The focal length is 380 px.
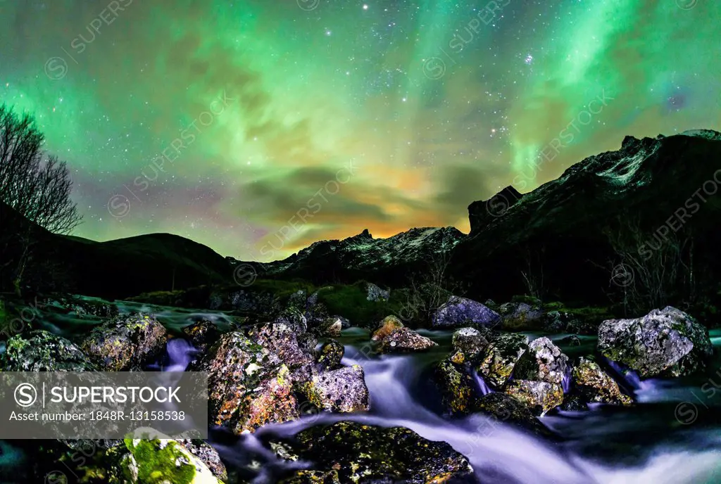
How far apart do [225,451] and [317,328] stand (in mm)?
15849

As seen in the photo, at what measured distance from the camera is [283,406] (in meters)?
8.80

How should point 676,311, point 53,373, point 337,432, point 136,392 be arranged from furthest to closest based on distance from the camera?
point 676,311 > point 136,392 > point 337,432 > point 53,373

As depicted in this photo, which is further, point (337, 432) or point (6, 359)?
point (337, 432)

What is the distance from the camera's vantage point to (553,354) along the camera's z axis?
10.9 meters

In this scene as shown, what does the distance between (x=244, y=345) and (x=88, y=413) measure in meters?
3.93

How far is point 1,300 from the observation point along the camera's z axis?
13.5 metres

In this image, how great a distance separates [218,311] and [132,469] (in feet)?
68.7

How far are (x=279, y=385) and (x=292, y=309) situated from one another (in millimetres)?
6478

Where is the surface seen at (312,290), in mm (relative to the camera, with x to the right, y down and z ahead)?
(-4689, 4689, 36969)

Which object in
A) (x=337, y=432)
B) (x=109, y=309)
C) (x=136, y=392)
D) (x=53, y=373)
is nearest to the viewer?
(x=53, y=373)

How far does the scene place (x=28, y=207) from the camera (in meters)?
24.8

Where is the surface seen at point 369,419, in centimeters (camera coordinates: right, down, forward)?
(24, 479, 1023)

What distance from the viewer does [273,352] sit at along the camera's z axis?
32.5 feet

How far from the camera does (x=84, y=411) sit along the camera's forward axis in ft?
18.3

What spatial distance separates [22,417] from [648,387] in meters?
14.4

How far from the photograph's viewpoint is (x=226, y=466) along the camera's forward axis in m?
7.18

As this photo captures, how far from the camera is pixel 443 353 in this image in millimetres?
15305

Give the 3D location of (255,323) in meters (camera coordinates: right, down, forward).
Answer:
(-3.18, 2.48, 11.48)

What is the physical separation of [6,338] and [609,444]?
49.5 ft

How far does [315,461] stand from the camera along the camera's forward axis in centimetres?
705

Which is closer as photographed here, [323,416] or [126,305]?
[323,416]

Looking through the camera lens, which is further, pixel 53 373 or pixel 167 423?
pixel 167 423
